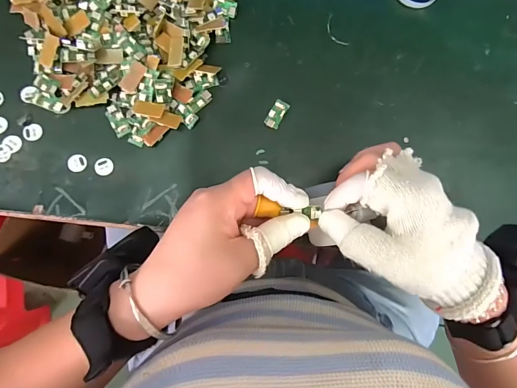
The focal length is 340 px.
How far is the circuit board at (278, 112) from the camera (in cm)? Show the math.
Edges: (284, 101), (268, 128)
Actual size ≈ 3.3 cm
Size in pixels = √((284 - 268)² + (128 - 101)²) = 31 px
Distance = focal length · actual size / size in pixels = 340 · 3.3 / 31 = 36.2 cm
